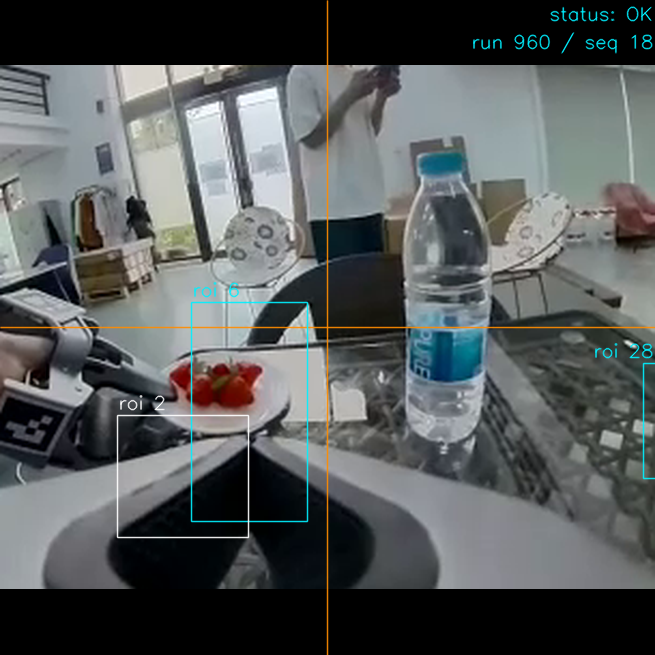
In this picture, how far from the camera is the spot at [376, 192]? Estimated at 117.7 cm.
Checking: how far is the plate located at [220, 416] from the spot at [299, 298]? Just about 47.3 cm.
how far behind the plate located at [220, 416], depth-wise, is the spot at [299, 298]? 44.5 cm.
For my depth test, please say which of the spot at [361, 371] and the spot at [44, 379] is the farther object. My answer is the spot at [361, 371].
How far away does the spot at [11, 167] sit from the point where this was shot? I'd say 330.3 cm.
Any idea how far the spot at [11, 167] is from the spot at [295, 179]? Close to 478.6 cm.
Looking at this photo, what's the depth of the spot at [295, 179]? Depth: 374.1 cm.
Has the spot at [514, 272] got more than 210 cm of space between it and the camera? no
